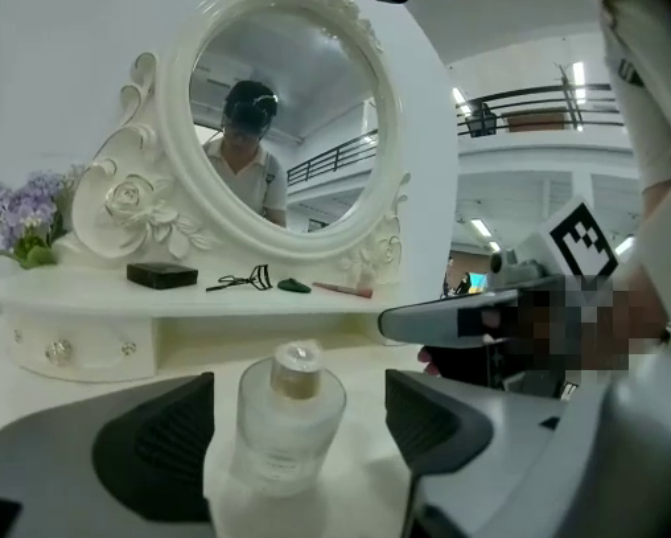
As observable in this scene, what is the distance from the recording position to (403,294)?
0.608 m

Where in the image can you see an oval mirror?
[282, 120]

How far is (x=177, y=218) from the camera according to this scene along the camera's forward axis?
0.214 metres

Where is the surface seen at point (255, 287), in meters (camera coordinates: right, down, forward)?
(-0.107, 0.025, 0.253)

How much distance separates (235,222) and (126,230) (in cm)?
14.9

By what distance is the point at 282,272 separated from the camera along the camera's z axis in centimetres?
32.9

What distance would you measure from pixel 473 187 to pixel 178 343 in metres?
3.716

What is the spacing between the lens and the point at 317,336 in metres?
0.366

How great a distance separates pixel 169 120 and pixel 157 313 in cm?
25.1

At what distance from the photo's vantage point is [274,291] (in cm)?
26.6

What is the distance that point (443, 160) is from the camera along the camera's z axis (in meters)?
0.734

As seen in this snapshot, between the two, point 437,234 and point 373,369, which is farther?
point 437,234

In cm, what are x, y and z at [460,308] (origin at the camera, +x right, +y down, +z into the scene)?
(8.4, 2.6, 12.5)

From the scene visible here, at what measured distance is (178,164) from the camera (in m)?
0.194

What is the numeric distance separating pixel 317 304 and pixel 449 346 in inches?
6.46

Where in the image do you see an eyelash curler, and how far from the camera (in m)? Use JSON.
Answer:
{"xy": [243, 283], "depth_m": 0.236}

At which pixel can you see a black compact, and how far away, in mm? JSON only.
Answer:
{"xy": [160, 275], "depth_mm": 156}

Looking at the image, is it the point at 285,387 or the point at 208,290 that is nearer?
the point at 285,387

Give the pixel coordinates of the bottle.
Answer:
[287,427]

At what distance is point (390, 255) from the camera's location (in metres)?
0.510

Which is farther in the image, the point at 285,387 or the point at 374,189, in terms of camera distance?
the point at 374,189
